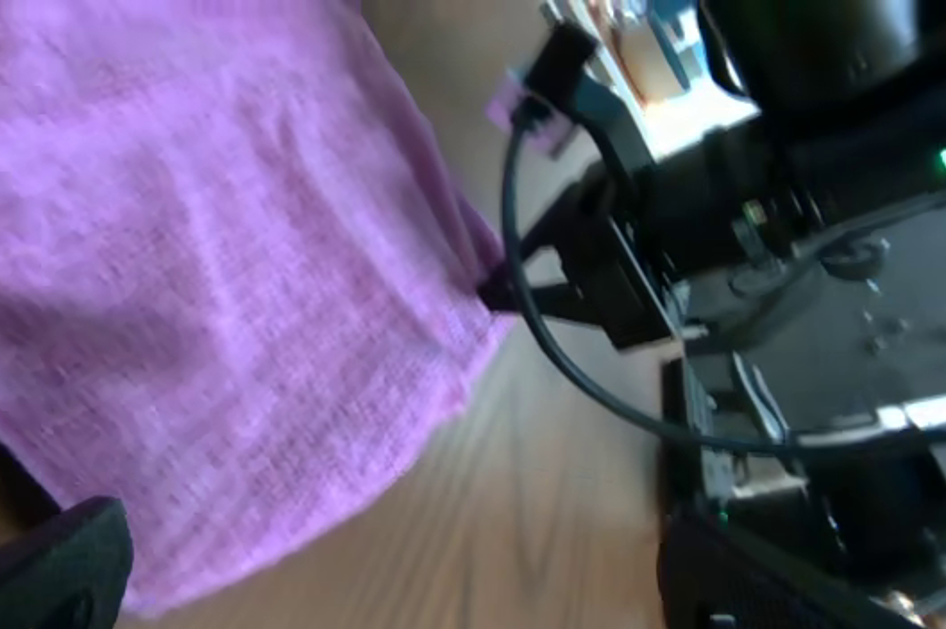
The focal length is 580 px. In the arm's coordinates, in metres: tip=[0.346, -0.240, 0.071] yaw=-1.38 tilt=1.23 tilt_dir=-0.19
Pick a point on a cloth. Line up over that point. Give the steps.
Cloth: at (143, 217)
Going straight down, the gripper lands at: (156, 583)
Gap right in the image ≈ -0.030 m
Gap up in the image ≈ 0.098 m
Image right, in the arm's axes = (cos(yaw), sin(yaw)) = (cos(-1.38), sin(-1.38)) = (0.190, -0.982)
Image up, in the arm's axes = (-sin(yaw), cos(yaw)) = (0.982, 0.190)
Move = gap right · image right + gap up · image up = -0.030 · (0.190, -0.982) + 0.098 · (0.982, 0.190) = (0.091, 0.048) m
New position = tip + move = (0.346, -0.240) + (0.091, 0.048) = (0.437, -0.192) m
Length of the move = √(0.091² + 0.048²) = 0.103 m
Lined up before moving (within 0.02 m)? 0.103 ≥ 0.02, so no
